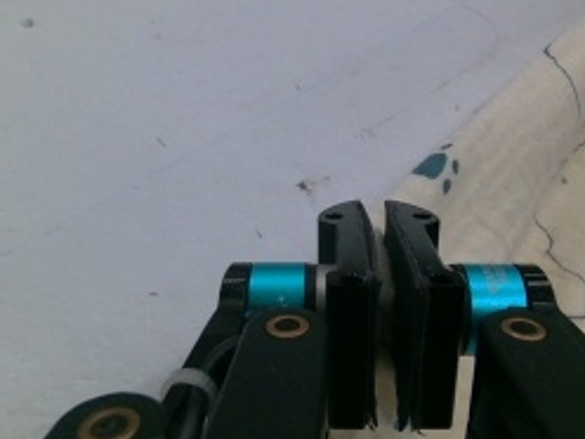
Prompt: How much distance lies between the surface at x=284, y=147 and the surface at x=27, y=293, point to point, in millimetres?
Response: about 102 millimetres

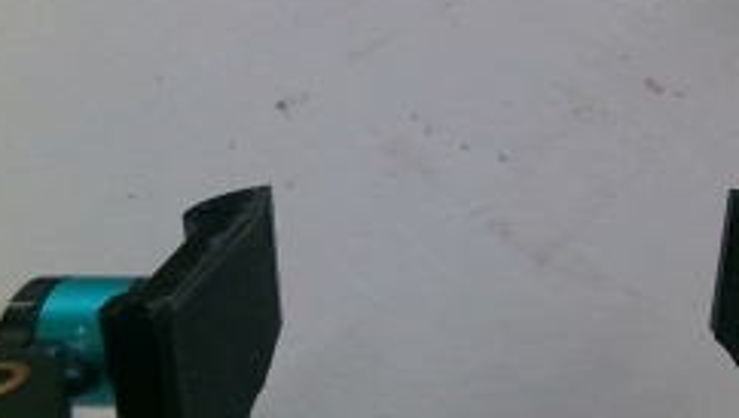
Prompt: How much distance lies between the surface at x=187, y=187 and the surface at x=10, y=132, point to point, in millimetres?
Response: about 82 millimetres

